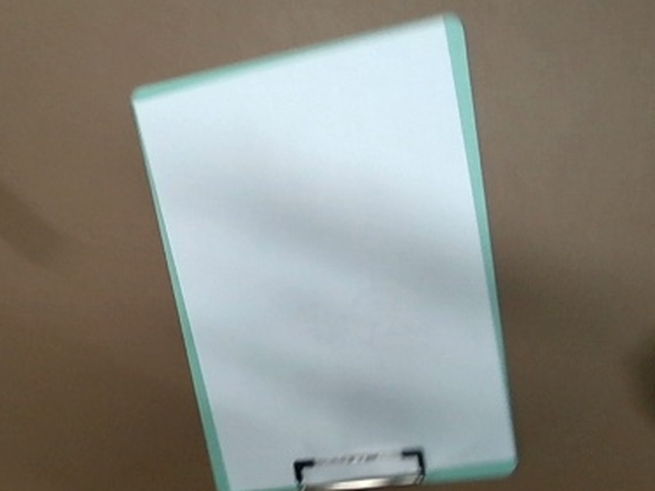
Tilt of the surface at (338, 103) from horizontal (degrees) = 0
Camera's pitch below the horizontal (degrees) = 80
